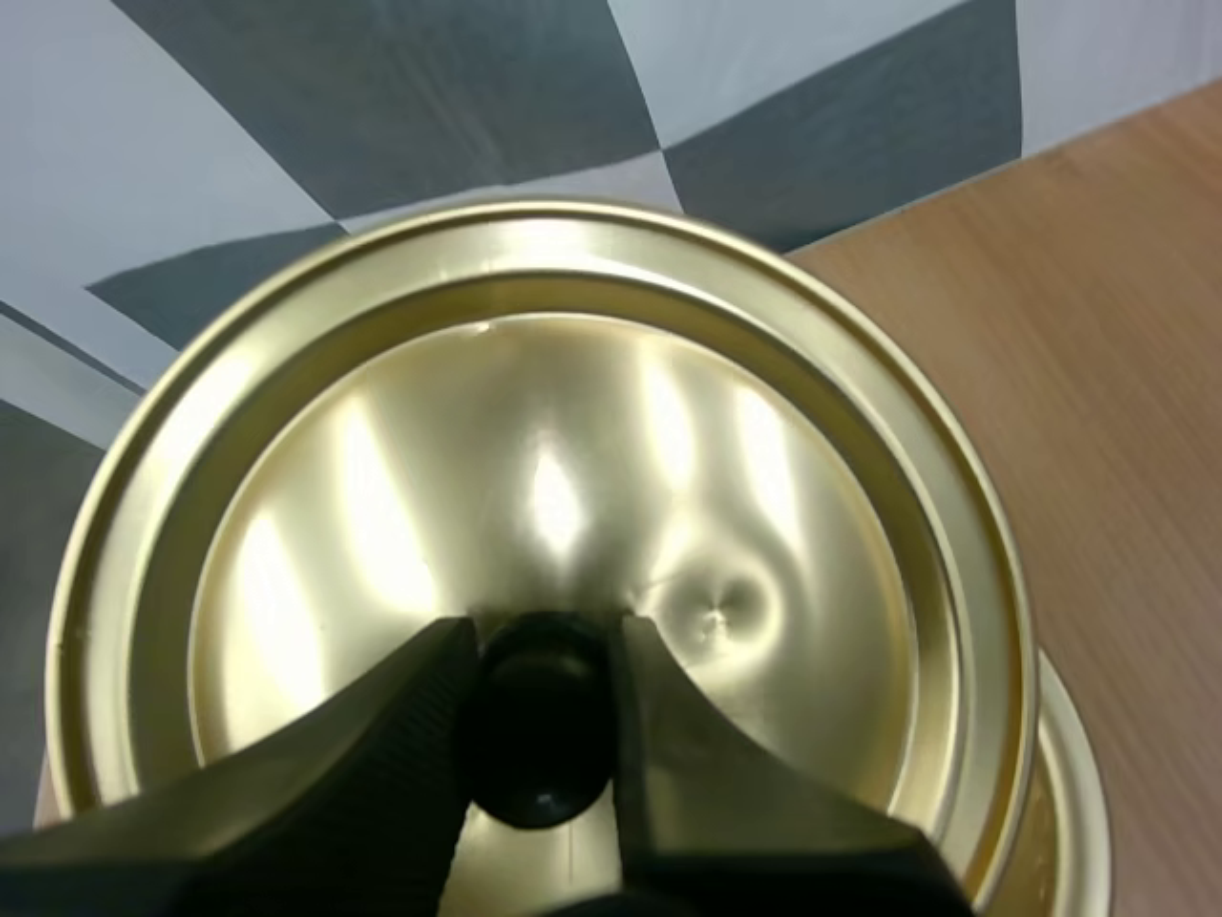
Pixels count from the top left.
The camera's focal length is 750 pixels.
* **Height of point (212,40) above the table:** 171 millimetres
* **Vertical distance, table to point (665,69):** 100 millimetres
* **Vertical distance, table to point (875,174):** 18 millimetres
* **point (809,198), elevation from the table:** 20 millimetres
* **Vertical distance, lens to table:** 289 millimetres
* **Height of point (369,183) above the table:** 94 millimetres
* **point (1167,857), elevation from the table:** 0 millimetres
